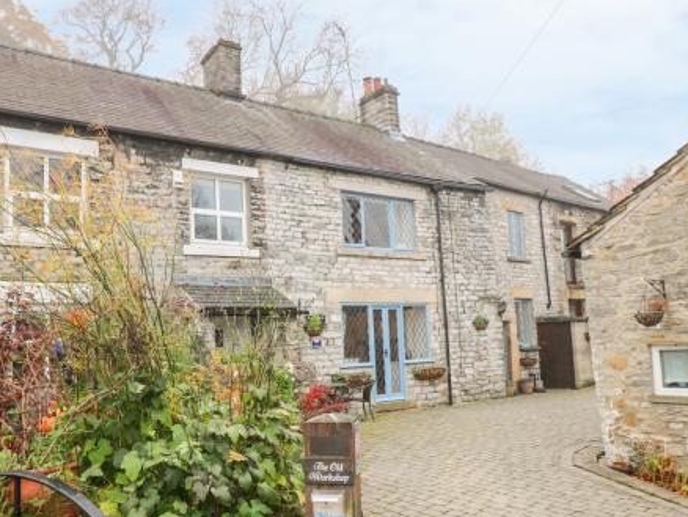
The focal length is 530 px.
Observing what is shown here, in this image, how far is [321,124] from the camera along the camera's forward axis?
1548 centimetres

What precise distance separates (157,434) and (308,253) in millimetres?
8748

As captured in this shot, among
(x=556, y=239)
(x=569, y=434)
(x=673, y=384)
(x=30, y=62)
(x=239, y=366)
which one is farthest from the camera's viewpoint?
(x=556, y=239)

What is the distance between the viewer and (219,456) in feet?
10.5

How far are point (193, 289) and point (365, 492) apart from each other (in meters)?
5.28

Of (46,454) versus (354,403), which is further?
(354,403)

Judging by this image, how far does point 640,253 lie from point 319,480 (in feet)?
21.1

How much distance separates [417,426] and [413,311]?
3724 mm

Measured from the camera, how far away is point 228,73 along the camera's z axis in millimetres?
14445

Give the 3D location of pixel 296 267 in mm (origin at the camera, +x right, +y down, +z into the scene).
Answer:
(-1100, 230, 11715)

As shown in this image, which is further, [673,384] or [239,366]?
[673,384]

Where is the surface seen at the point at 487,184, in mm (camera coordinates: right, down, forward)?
(4160, -2116, 16389)

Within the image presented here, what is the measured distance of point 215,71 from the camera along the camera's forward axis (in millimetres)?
14378

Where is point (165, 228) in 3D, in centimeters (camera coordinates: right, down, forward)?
(-347, -56, 1004)

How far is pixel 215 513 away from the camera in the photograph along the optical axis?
126 inches

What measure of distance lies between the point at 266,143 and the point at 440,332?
21.1 ft

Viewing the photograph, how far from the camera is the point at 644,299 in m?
7.44

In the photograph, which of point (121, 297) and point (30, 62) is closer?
point (121, 297)

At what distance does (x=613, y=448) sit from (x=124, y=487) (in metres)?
7.03

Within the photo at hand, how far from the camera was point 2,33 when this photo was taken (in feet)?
77.9

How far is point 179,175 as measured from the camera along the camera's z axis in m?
10.5

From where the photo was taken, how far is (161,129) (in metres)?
10.4

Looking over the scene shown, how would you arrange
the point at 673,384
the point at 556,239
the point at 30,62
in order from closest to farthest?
the point at 673,384 < the point at 30,62 < the point at 556,239
